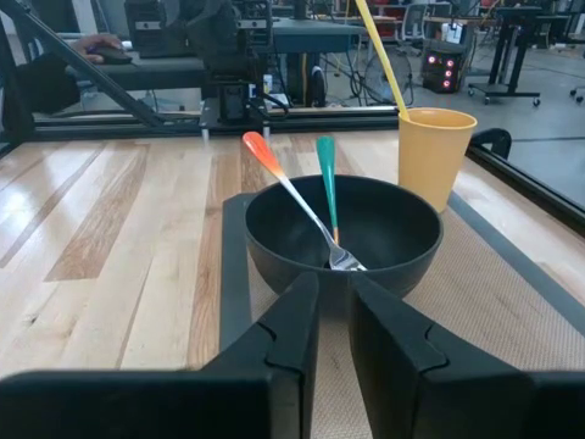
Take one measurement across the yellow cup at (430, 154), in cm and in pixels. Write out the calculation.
True span ≈ 6.7 cm
Edge pixels: (399, 142), (459, 165)
Apparent span = √((459 − 399)² + (165 − 142)²) = 64 px
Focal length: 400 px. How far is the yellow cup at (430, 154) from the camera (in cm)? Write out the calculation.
Depth = focal length × true span / apparent span = 400 × 6.7 / 64 = 41.9 cm
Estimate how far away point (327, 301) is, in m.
0.25
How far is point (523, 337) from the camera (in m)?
0.29
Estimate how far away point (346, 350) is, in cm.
27.8
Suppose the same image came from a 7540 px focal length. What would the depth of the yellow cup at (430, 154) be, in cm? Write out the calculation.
Depth = focal length × true span / apparent span = 7540 × 6.7 / 64 = 789.3 cm
